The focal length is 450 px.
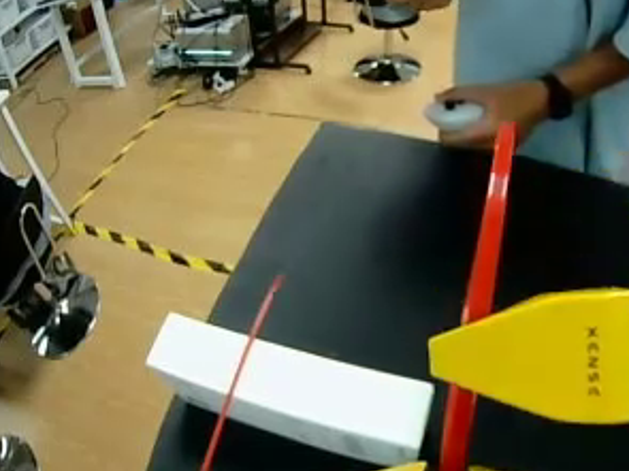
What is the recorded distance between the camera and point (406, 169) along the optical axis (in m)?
0.71

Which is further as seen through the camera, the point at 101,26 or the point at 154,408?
the point at 101,26

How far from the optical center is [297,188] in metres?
0.71

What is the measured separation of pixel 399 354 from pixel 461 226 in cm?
22.0

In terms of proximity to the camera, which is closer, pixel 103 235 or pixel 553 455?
pixel 553 455

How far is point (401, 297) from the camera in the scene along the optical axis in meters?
0.56

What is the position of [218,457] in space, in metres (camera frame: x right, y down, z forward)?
(-0.122, 0.240, 0.460)

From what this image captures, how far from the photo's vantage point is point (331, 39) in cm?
279.3

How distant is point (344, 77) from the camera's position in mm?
2441

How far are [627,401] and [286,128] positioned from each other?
2177mm

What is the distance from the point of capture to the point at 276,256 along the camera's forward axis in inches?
24.76

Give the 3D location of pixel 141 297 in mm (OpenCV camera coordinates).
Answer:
(-669, 213, 1623)

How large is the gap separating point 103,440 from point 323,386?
1.28 m

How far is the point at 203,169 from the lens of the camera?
2.04 metres

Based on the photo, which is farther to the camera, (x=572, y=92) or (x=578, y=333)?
(x=572, y=92)

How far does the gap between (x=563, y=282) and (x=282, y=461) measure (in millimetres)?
427

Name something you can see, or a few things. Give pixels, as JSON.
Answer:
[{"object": "thin red strand", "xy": [482, 248]}]

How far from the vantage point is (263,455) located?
1.494ft
